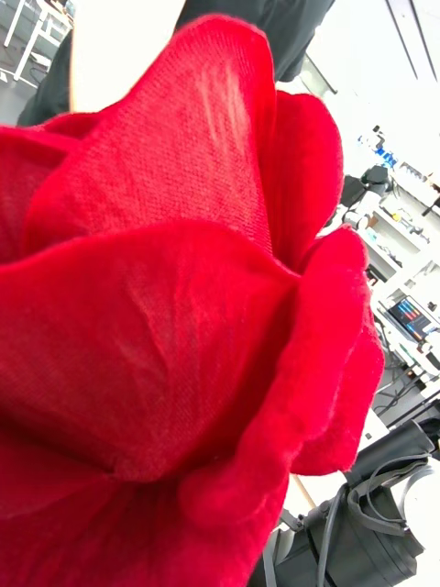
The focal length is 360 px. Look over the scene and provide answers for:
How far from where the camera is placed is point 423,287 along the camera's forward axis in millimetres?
4743
